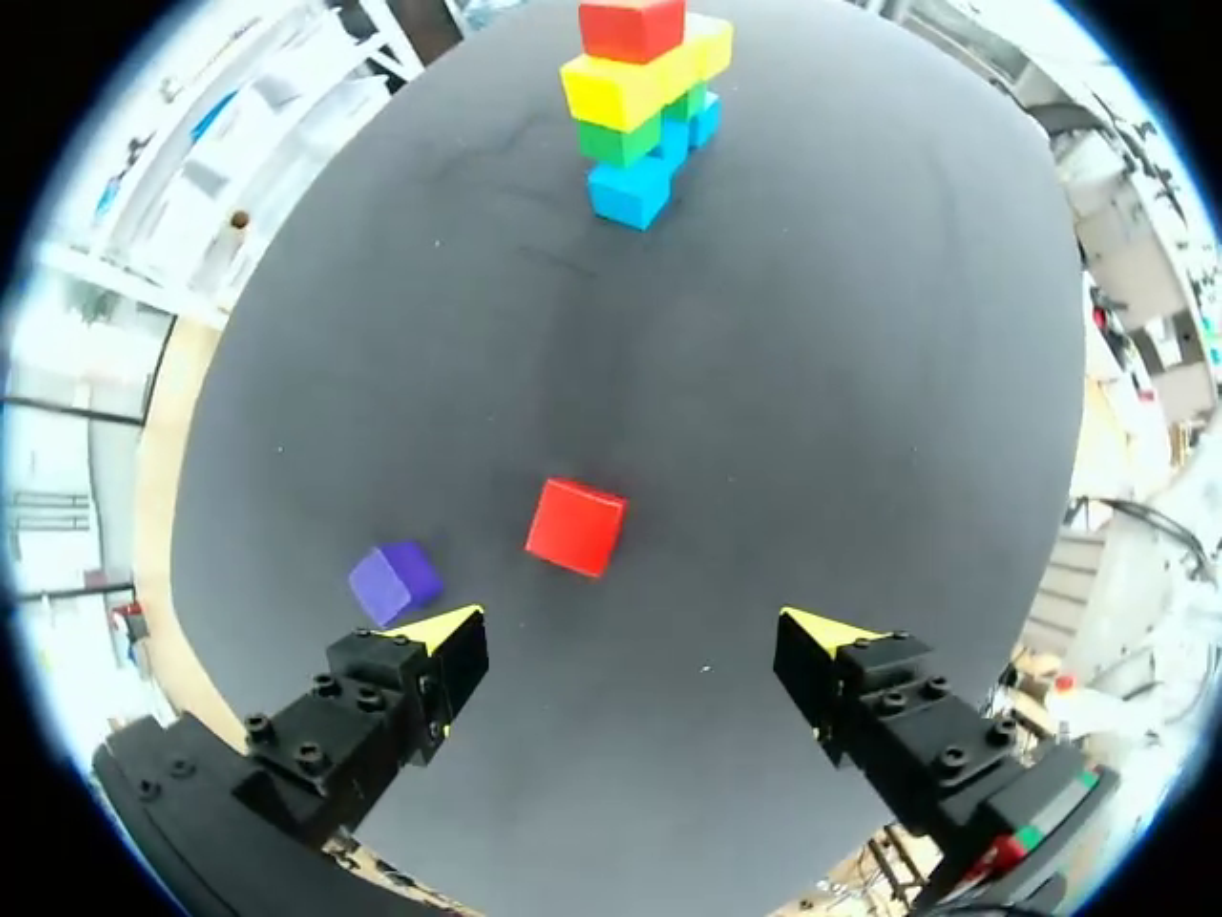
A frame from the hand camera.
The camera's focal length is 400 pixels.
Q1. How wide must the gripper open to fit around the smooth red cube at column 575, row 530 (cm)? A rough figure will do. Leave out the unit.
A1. 3

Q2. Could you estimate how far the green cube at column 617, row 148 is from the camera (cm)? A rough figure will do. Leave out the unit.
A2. 14

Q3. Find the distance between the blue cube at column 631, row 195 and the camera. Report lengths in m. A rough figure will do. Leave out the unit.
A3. 0.16

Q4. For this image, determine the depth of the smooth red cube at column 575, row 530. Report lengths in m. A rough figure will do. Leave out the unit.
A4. 0.15

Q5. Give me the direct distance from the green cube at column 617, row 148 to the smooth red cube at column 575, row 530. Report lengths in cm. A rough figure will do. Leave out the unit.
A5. 17

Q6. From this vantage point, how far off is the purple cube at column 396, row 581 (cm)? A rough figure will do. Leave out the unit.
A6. 15

